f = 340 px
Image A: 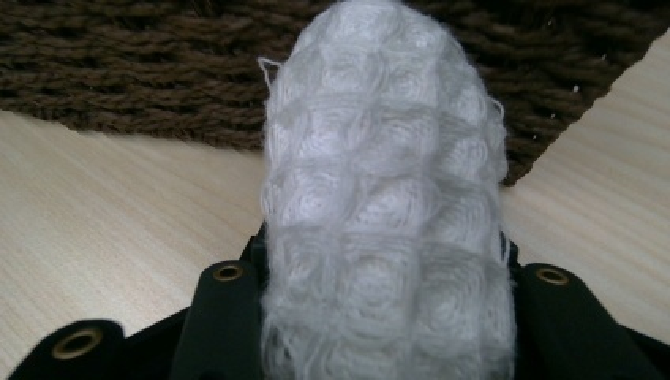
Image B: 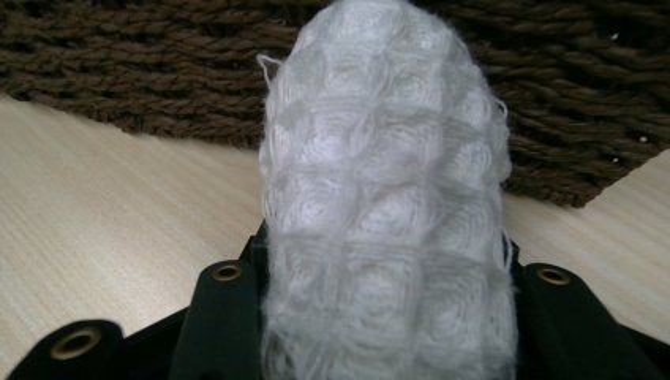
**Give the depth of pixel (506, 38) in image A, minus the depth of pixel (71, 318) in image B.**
-4.1 cm.

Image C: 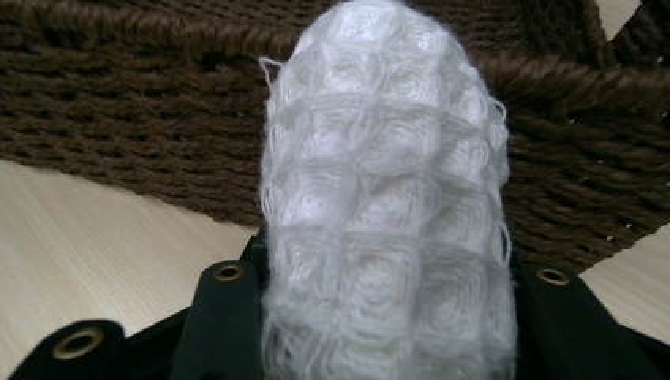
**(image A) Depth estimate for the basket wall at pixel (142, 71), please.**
~10.8 cm.

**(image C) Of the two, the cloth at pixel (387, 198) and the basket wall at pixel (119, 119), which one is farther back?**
The basket wall.

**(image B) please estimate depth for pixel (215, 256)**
~12.8 cm.

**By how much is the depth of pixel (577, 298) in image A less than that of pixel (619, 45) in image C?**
8.2 cm.

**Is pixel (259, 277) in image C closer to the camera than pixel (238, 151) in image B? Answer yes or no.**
Yes.

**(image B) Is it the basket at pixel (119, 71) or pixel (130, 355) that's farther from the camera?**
The basket at pixel (119, 71).

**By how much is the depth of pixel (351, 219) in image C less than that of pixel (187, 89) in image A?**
5.1 cm.

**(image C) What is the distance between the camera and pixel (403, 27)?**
~7.0 cm.

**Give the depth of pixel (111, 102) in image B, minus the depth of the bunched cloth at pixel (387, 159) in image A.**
6.5 cm.

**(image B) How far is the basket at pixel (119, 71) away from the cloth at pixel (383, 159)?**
~10.1 cm.

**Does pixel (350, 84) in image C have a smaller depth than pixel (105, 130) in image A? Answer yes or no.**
Yes.

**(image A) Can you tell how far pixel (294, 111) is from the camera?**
~7.2 cm.

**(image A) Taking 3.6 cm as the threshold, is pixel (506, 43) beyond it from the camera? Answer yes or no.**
Yes.

